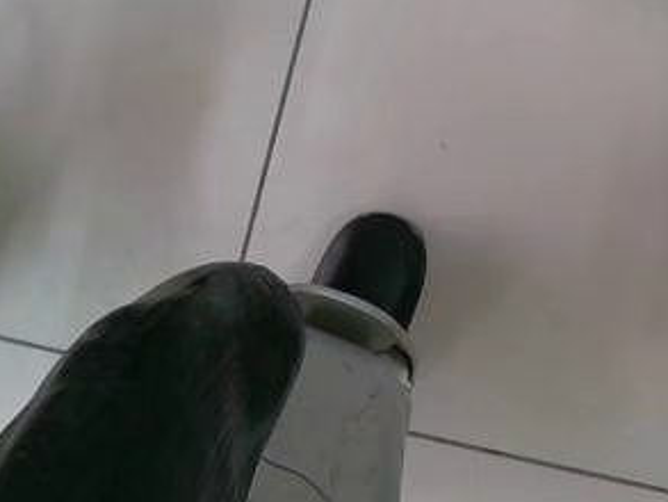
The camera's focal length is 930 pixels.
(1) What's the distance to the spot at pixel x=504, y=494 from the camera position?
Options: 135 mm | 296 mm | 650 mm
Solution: 650 mm
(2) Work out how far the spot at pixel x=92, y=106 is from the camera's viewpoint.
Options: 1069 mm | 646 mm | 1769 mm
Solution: 646 mm
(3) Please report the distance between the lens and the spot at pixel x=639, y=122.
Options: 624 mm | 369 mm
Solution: 624 mm
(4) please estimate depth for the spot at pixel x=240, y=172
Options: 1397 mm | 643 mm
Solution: 643 mm
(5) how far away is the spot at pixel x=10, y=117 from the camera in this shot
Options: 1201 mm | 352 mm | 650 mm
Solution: 650 mm
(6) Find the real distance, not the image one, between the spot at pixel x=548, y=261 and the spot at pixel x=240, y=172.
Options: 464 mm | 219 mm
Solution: 219 mm
